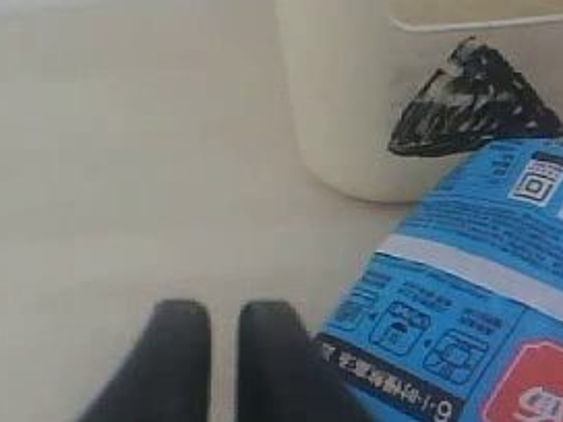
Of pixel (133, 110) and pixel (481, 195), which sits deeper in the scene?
Pixel (133, 110)

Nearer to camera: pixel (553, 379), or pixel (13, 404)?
Pixel (553, 379)

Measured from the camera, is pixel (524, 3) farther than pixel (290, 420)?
Yes

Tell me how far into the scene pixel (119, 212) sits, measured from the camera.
47.5 centimetres

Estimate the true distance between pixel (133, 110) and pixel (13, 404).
21.5 centimetres

